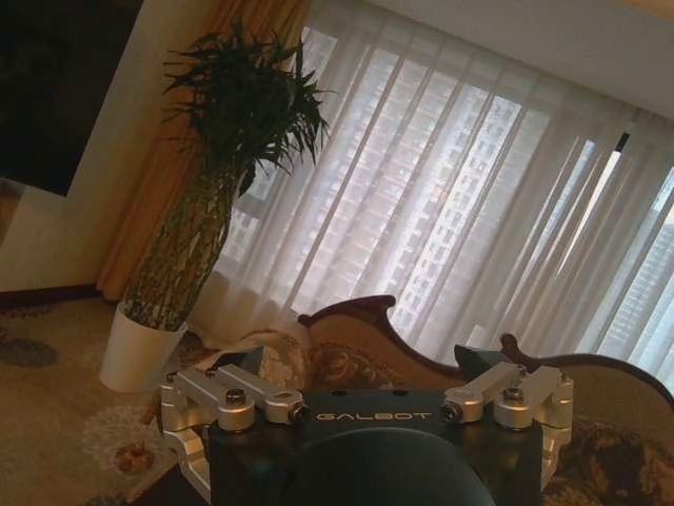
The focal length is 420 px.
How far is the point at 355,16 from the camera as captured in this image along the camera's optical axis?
2514 millimetres

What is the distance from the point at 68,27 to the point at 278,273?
1.560 m

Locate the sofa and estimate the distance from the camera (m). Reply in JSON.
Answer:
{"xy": [358, 348], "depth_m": 1.846}

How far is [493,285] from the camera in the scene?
2.422 metres

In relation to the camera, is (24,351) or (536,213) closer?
(24,351)

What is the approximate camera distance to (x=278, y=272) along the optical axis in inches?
102.40

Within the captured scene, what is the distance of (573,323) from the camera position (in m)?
2.372

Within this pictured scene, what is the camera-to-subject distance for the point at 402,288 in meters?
2.489

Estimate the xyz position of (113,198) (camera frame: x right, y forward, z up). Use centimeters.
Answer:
(-134.8, 246.9, 35.6)

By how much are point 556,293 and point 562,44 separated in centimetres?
130.2

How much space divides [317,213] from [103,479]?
169.0cm

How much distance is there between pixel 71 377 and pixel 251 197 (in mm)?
1375

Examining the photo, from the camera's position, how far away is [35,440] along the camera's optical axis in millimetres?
1429

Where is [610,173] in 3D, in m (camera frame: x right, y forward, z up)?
(1.544, 2.339, 0.482)

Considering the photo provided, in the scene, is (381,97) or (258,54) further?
(381,97)

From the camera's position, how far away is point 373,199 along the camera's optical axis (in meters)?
2.509

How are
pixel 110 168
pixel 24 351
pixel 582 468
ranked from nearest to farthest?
pixel 582 468, pixel 24 351, pixel 110 168

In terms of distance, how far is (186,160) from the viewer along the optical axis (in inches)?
98.76
